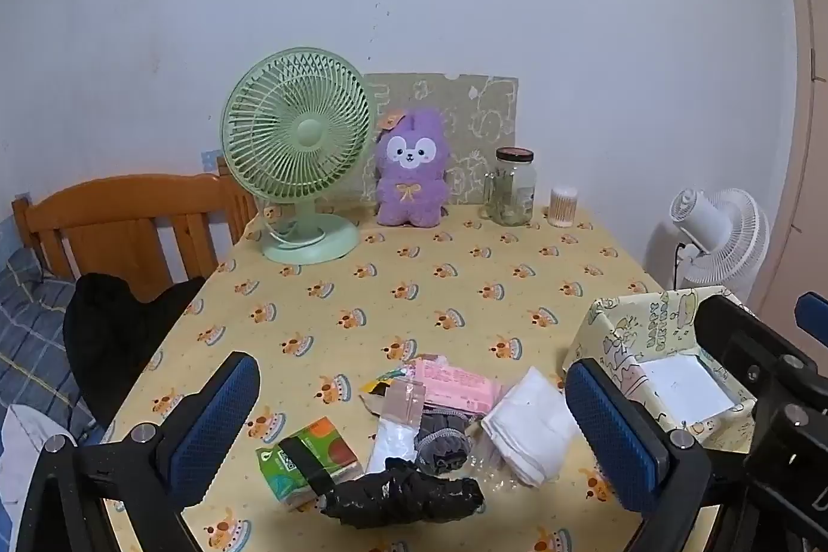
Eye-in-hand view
Input: If this photo is mirrored horizontally, which side of the green fan will the pink pack be on, left or right?
Output: Left.
Input: A time-of-flight sensor at the camera times light round trips. Which gives the longer round trip: the purple plush or the green fan?
Output: The purple plush.
Input: If the image were rotated by 180 degrees, would the pink pack lie to the left or right of the green fan?
Output: Left.
Input: Suppose a lens blur is added that grows stronger with distance from the camera. Which of the green fan or the purple plush would be more blurred?
Output: The purple plush.
